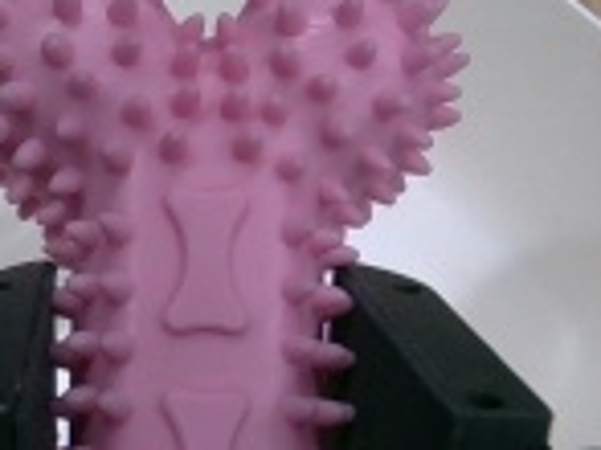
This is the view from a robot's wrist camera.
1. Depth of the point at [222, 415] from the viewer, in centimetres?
7.3 cm.
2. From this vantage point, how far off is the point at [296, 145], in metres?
0.082 m.
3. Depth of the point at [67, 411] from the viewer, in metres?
0.075 m.
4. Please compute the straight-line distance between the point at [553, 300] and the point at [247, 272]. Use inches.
8.8 in.
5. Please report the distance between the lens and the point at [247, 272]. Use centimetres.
7.7 cm.
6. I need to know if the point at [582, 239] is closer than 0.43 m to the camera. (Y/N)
Y.
